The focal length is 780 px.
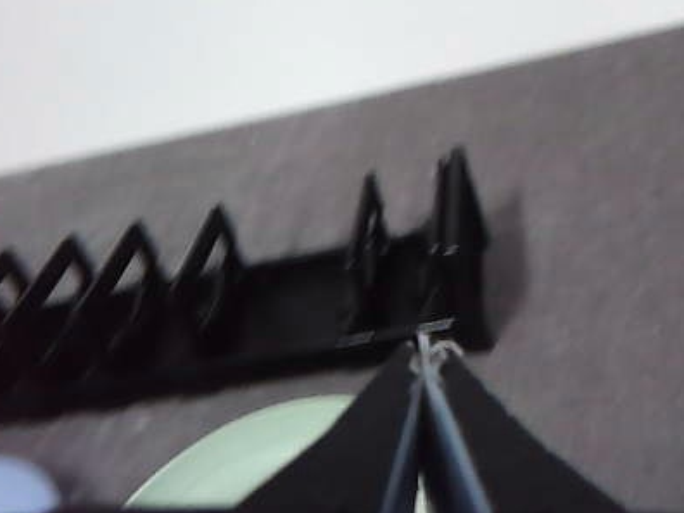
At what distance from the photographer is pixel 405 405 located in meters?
0.105

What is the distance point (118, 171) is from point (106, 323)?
1.146 ft

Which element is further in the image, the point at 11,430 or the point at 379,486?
the point at 11,430

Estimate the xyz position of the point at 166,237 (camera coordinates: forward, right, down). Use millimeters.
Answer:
(709, -153, -17)

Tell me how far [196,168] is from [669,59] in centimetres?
47.0

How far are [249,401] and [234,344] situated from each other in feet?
0.169

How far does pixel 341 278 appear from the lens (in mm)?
553

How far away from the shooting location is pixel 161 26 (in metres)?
0.824

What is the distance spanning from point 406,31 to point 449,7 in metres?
0.051

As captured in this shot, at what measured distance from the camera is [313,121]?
80.8cm

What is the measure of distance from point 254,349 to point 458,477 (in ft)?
1.438

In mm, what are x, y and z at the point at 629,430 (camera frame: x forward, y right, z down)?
(379, 142, 87)

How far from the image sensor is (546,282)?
486mm

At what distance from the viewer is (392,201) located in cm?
63.2

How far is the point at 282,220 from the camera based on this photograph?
0.666 meters

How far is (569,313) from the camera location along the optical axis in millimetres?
458

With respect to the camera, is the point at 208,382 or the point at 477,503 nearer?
the point at 477,503

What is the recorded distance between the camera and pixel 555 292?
1.562 ft

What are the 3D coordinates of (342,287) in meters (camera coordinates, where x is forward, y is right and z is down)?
(0.544, 0.001, 0.021)

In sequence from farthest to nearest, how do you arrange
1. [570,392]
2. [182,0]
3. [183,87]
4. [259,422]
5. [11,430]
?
1. [183,87]
2. [182,0]
3. [11,430]
4. [259,422]
5. [570,392]

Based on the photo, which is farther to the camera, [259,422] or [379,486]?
[259,422]

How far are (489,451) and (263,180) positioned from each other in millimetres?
658

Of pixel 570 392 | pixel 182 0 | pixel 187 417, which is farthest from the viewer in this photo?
pixel 182 0
